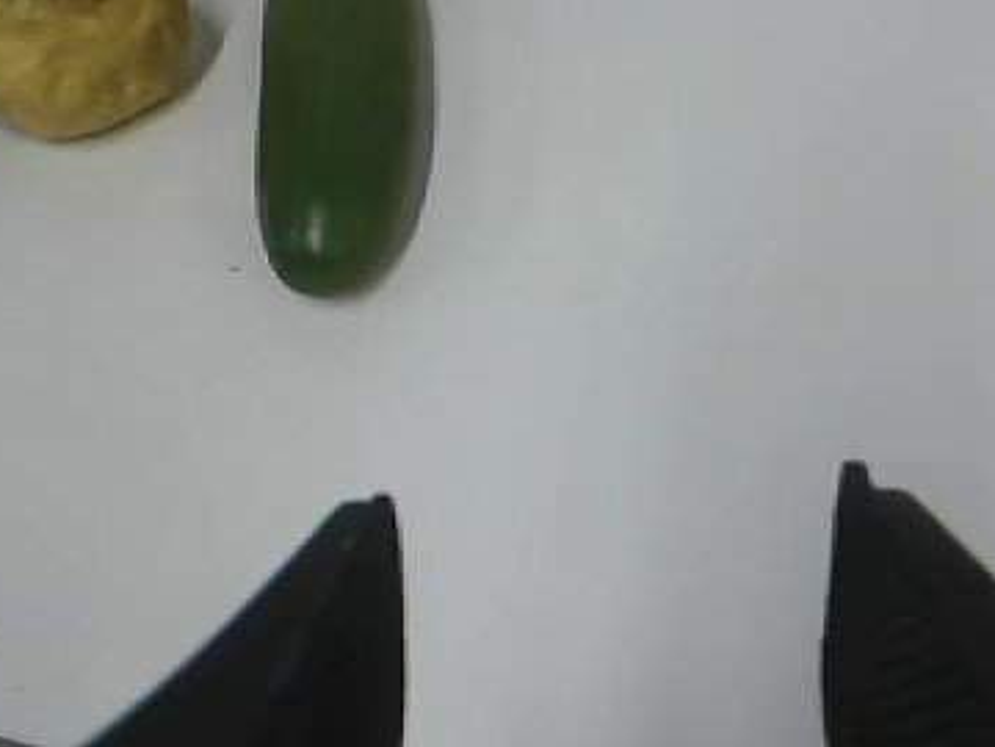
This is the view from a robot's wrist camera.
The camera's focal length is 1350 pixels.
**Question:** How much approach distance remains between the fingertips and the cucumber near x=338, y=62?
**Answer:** ~300 mm.

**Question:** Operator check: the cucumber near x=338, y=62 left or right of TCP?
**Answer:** Left.

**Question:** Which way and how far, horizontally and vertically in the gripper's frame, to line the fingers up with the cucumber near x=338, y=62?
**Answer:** 77 mm to the left, then 29 mm down.

